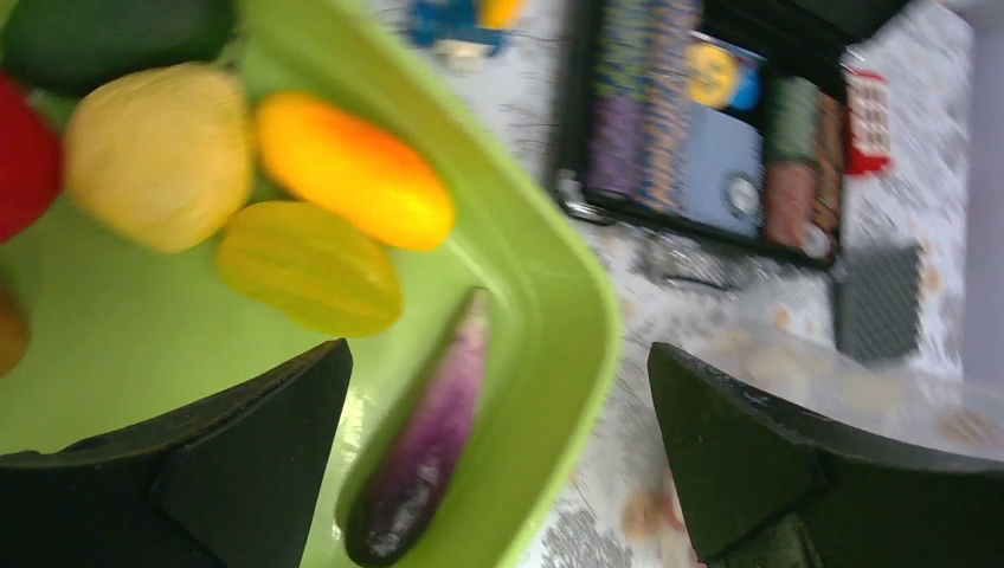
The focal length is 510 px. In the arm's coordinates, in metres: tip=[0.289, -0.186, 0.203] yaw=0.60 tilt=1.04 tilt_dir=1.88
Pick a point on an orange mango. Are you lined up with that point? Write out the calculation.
Orange mango: pixel (340, 162)
Where the gripper would land if lowered straight down: (371, 346)
Error right in the image ≈ -0.030 m
Error up in the image ≈ 0.091 m
Image right, in the arm's axes = (cos(yaw), sin(yaw)) = (cos(0.60), sin(0.60)) = (0.825, 0.565)
Image up, in the arm's axes = (-sin(yaw), cos(yaw)) = (-0.565, 0.825)
Move = error right × image right + error up × image up = -0.030 × (0.825, 0.565) + 0.091 × (-0.565, 0.825) = (-0.076, 0.058) m
Target = tip + move = (0.289, -0.186) + (-0.076, 0.058) = (0.213, -0.128) m
Distance to move = √((-0.076)² + 0.058²) = 0.096 m
Lined up (within 0.02 m)? 0.096 ≥ 0.02, so no
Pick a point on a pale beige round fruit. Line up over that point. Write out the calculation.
Pale beige round fruit: pixel (158, 129)
Where the gripper would land if lowered straight down: (371, 346)
Error right in the image ≈ -0.104 m
Error up in the image ≈ 0.088 m
Image right, in the arm's axes = (cos(yaw), sin(yaw)) = (cos(0.60), sin(0.60)) = (0.825, 0.565)
Image up, in the arm's axes = (-sin(yaw), cos(yaw)) = (-0.565, 0.825)
Move = error right × image right + error up × image up = -0.104 × (0.825, 0.565) + 0.088 × (-0.565, 0.825) = (-0.136, 0.014) m
Target = tip + move = (0.289, -0.186) + (-0.136, 0.014) = (0.153, -0.172) m
Distance to move = √((-0.136)² + 0.014²) = 0.137 m
Lined up to begin with (within 0.02 m)? 0.137 ≥ 0.02, so no
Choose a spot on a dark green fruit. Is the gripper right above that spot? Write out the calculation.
Dark green fruit: pixel (75, 42)
Where the gripper would land if lowered straight down: (371, 346)
Error right in the image ≈ -0.140 m
Error up in the image ≈ 0.130 m
Image right, in the arm's axes = (cos(yaw), sin(yaw)) = (cos(0.60), sin(0.60)) = (0.825, 0.565)
Image up, in the arm's axes = (-sin(yaw), cos(yaw)) = (-0.565, 0.825)
Move = error right × image right + error up × image up = -0.140 × (0.825, 0.565) + 0.130 × (-0.565, 0.825) = (-0.189, 0.028) m
Target = tip + move = (0.289, -0.186) + (-0.189, 0.028) = (0.100, -0.158) m
Distance to move = √((-0.189)² + 0.028²) = 0.191 m
Lined up (within 0.02 m)? 0.191 ≥ 0.02, so no
